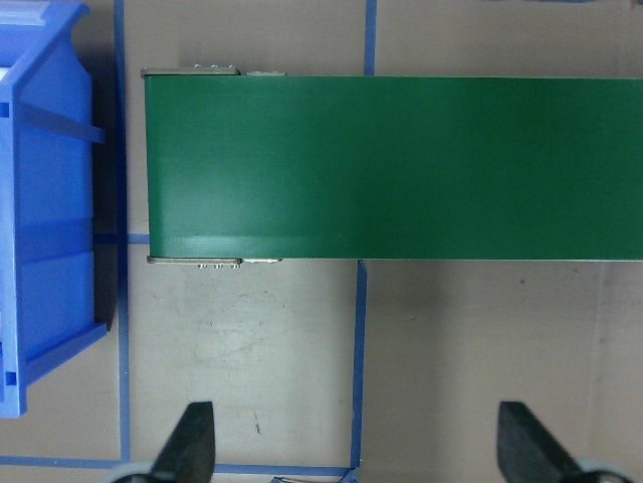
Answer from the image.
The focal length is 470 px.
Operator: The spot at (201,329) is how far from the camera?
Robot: 468 millimeters.
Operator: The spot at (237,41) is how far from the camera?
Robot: 441 millimeters.
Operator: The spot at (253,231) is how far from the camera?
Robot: 388 millimeters.
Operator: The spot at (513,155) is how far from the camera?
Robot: 384 millimeters.
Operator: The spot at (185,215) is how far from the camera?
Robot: 387 millimeters.
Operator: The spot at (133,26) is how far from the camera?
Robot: 440 millimeters.
